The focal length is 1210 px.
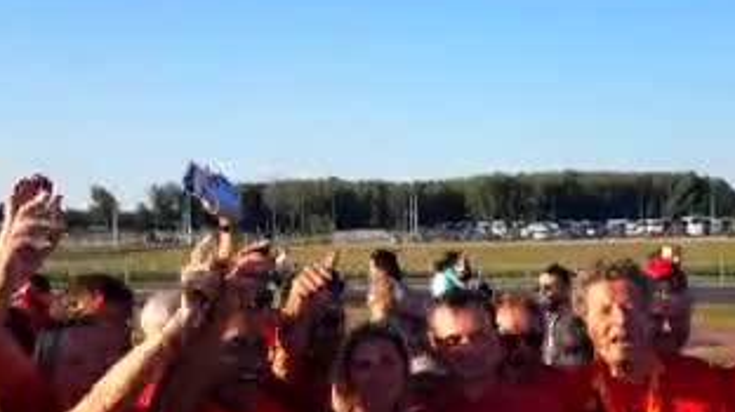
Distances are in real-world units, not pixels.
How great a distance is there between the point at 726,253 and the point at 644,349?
56444mm

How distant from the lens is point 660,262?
5.43m

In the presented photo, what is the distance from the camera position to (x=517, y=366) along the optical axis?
4.66 metres

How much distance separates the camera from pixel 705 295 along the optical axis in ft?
107

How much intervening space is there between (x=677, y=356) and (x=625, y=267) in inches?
14.3

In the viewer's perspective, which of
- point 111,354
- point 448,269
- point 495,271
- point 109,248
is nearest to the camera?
point 111,354

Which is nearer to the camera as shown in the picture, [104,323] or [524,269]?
[104,323]

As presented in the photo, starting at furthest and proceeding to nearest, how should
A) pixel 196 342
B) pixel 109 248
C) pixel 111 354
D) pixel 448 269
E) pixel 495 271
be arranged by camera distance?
pixel 109 248, pixel 495 271, pixel 448 269, pixel 111 354, pixel 196 342

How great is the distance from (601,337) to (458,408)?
20.5 inches

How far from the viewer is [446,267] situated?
1179 centimetres

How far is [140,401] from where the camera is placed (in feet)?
10.6

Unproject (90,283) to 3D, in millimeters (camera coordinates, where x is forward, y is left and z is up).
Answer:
(5384, 1210, -343)

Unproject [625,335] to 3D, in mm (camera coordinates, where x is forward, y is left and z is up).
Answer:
(3775, -816, -410)

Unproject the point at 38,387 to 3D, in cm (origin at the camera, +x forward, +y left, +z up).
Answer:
(336, 90, -50)

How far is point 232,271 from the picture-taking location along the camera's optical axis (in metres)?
3.20

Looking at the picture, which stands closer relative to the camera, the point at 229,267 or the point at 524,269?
the point at 229,267

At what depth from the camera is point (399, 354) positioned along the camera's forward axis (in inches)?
145

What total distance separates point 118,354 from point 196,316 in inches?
38.3

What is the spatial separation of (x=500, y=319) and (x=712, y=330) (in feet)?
58.5

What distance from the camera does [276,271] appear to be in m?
4.05

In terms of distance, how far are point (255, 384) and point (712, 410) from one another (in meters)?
1.46

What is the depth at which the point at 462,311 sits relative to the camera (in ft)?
13.2
